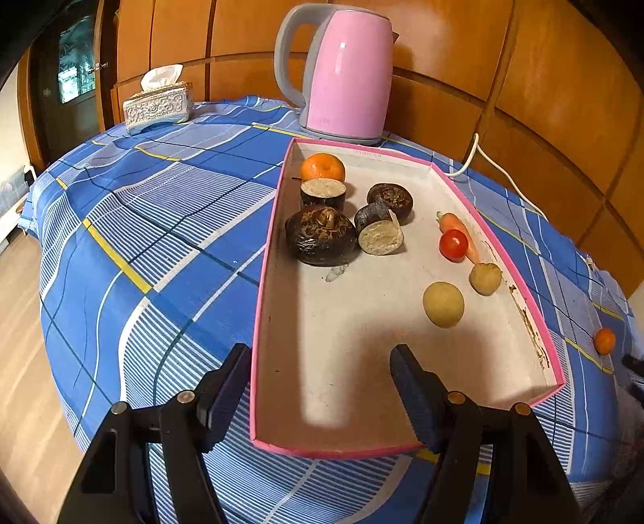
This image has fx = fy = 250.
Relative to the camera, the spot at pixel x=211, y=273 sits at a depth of 15.0 cm.
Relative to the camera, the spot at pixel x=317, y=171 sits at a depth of 20.1 cm.
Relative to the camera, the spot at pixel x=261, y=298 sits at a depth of 10.5 cm.
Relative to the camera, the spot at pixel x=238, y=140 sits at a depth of 32.5 cm.
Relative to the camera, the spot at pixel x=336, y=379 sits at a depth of 11.7 cm.
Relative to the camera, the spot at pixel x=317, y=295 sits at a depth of 15.0 cm.
